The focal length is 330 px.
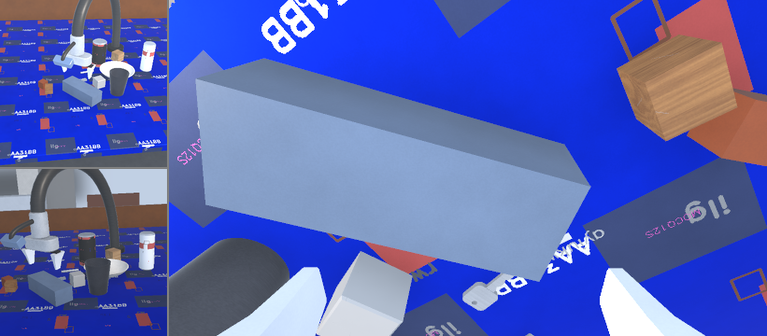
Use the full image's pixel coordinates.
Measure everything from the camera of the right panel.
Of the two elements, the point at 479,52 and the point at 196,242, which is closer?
the point at 479,52

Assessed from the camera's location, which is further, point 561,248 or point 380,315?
point 561,248

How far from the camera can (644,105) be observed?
153 mm

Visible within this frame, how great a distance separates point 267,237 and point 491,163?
16.5 centimetres

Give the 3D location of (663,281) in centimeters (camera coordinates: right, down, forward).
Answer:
(13.4, 7.8, 22.9)

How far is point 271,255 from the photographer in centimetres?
21.6

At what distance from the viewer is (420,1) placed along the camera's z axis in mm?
151

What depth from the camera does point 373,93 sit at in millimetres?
165

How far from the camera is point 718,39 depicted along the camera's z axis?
157 mm

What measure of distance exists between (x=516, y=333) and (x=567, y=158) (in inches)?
6.31

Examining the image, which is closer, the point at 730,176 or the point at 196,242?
the point at 730,176

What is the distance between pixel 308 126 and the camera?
13.1 centimetres

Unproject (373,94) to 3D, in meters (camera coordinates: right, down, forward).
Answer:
(-0.046, -0.036, 0.164)

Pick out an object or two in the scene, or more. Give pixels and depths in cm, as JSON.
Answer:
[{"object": "key", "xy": [484, 292], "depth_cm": 23.1}, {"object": "block", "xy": [383, 169], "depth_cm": 13.9}, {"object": "cup", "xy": [223, 286], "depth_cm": 18.0}, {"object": "cube", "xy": [367, 299], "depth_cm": 19.3}]

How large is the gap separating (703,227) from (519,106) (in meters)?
0.143

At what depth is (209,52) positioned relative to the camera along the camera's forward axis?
0.163m

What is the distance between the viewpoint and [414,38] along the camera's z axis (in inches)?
6.25
